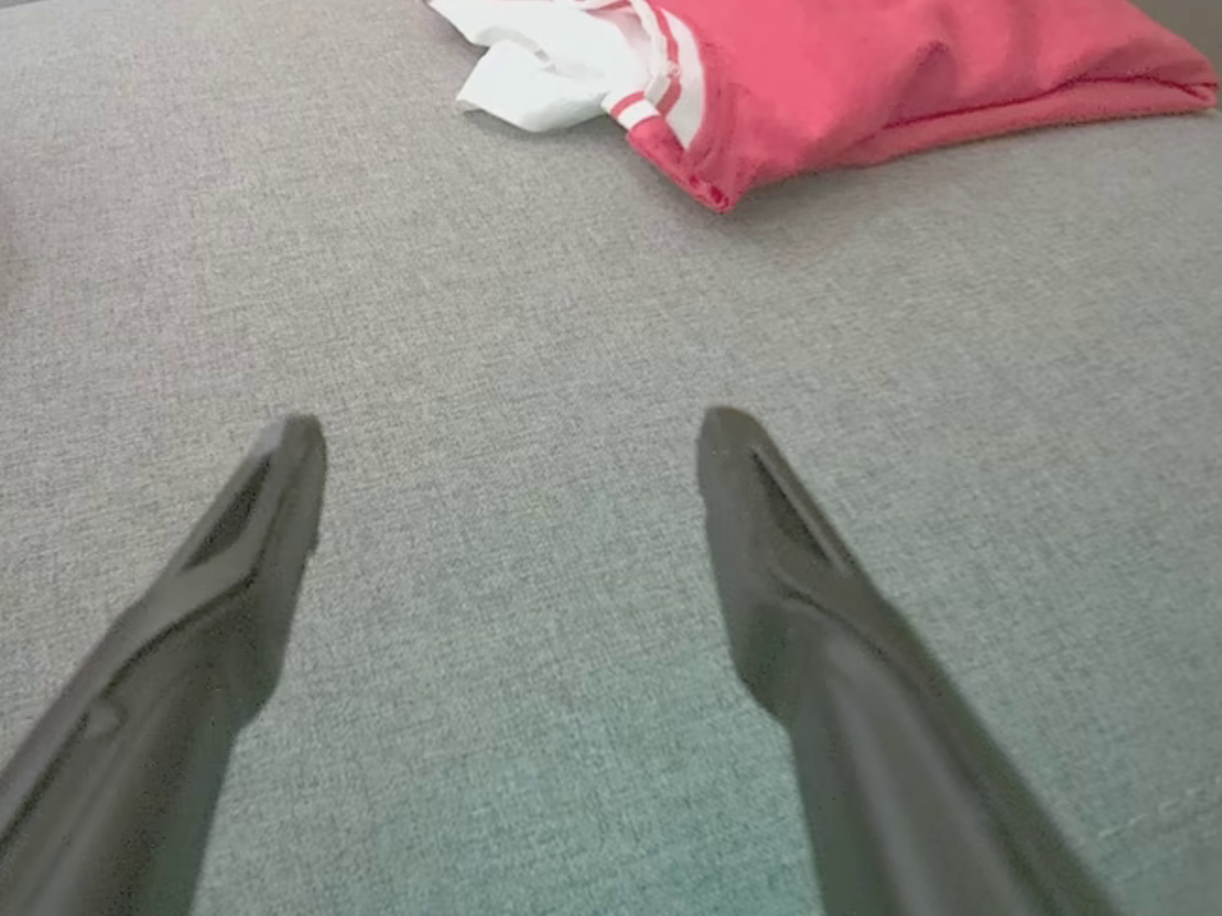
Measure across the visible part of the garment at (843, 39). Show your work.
True size ≈ 21.8 cm
Opposite edges: (484, 57), (1155, 24)
Size in pixels = √((1155 − 484)² + (57 − 24)²) = 672 px
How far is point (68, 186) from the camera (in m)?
0.265
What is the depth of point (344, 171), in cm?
26.5
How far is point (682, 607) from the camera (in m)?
0.173
